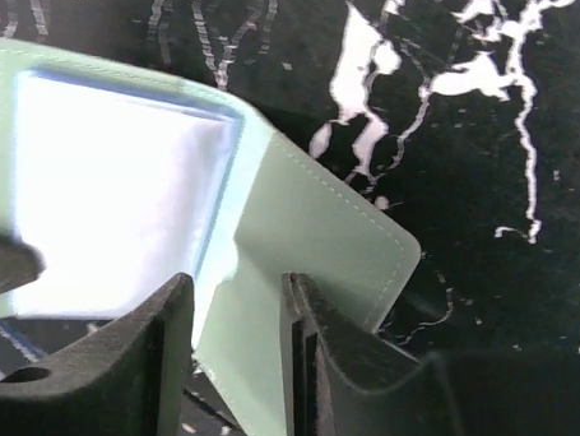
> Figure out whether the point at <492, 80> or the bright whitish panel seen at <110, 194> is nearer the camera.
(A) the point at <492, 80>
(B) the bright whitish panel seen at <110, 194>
A
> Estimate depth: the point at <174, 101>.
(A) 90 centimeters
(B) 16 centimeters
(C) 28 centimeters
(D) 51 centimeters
B
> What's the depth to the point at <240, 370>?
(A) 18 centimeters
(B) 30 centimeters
A
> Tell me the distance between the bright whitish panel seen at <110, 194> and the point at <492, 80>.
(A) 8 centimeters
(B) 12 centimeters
B
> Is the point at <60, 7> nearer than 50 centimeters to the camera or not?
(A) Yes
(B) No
A
